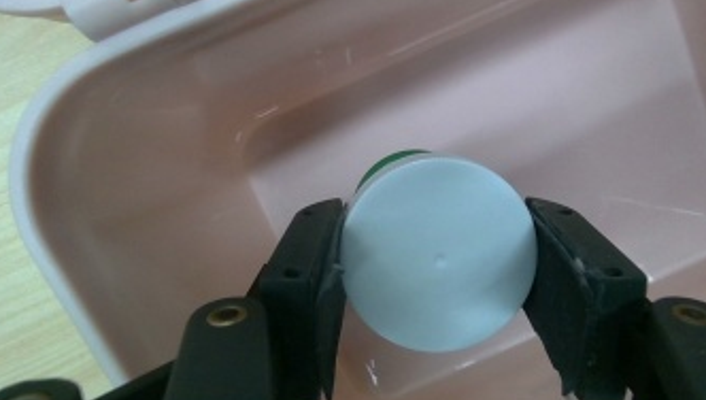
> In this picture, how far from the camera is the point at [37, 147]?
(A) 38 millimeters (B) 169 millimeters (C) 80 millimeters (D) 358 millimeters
C
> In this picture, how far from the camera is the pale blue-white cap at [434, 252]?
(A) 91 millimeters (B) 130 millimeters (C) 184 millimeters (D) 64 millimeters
A
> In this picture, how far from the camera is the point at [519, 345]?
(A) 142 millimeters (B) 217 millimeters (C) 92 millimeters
B
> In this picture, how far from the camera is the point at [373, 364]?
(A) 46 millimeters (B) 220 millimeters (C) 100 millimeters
B
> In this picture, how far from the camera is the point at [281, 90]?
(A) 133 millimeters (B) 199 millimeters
B
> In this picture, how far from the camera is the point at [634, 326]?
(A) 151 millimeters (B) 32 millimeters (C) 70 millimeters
C
